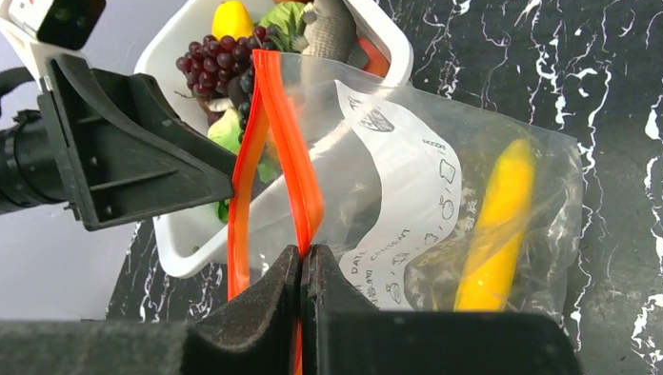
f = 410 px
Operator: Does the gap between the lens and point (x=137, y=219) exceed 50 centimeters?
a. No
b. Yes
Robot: a
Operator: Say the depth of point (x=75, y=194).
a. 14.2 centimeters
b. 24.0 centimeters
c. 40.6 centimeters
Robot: b
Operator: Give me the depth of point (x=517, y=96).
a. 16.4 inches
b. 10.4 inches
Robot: a
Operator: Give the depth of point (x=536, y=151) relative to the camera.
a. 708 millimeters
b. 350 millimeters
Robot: b
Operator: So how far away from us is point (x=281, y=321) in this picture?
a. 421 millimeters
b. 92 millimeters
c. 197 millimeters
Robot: b
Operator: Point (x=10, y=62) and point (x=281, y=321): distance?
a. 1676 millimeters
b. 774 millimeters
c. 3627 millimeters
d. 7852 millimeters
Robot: b
